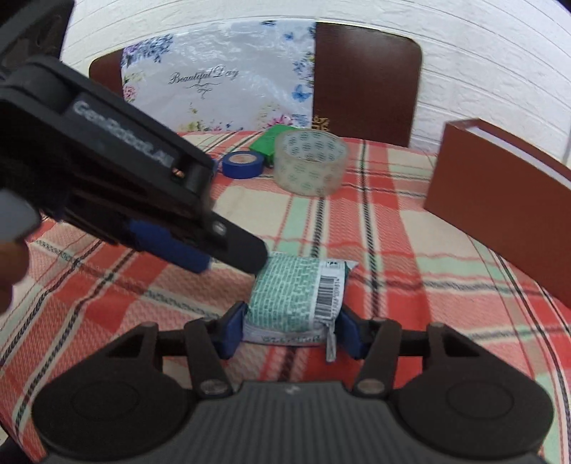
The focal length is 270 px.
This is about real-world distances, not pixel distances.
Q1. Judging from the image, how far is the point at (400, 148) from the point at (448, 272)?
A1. ~32.3 centimetres

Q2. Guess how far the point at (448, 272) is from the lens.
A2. ~19.5 centimetres

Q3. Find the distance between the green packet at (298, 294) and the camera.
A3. ~12.5 centimetres

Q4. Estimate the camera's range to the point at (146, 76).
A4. ~46.1 centimetres

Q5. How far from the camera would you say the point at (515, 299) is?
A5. ~16.6 centimetres

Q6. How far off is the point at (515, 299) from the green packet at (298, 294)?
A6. ~19.5 centimetres

